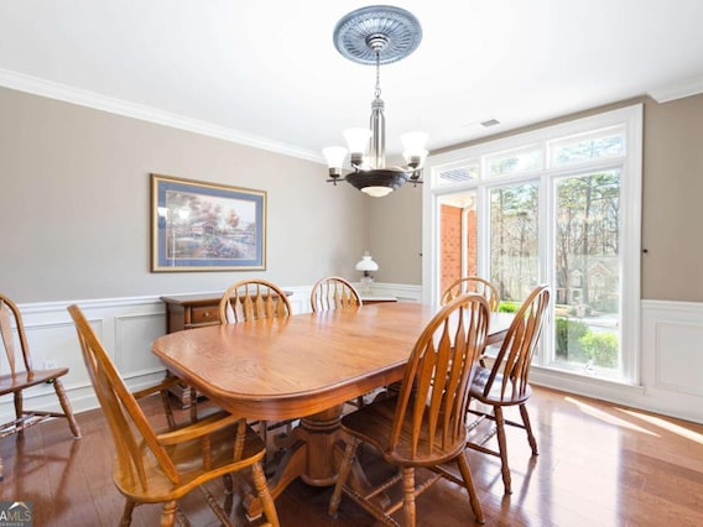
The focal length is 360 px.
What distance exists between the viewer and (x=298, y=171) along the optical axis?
13.7ft

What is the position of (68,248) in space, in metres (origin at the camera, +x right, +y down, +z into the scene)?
(-2.14, -0.12, 2.73)

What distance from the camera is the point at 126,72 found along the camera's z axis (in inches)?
97.1

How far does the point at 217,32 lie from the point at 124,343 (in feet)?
8.04

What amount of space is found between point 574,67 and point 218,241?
3.18m

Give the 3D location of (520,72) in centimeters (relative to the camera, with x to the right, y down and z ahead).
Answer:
(115, -130, 246)

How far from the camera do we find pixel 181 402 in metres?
2.84

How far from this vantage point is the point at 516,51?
2.21 m

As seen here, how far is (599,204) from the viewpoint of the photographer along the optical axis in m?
3.10

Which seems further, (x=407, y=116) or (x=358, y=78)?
(x=407, y=116)

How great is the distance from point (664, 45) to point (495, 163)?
64.8 inches

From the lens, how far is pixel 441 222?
4.22 metres

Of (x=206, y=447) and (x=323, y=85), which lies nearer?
(x=206, y=447)

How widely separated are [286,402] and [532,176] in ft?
10.8

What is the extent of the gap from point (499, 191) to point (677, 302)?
1.72 m

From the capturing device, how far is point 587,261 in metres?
3.17

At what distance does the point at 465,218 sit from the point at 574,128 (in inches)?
51.5

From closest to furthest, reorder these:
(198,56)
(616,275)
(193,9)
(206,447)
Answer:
(206,447) → (193,9) → (198,56) → (616,275)

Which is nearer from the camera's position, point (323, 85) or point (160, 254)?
point (323, 85)

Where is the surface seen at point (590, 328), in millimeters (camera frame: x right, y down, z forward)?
(2102, 571, 3171)

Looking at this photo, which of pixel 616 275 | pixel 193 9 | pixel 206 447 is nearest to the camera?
pixel 206 447

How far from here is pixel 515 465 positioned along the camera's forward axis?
2.03 m

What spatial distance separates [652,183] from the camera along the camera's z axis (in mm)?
2812
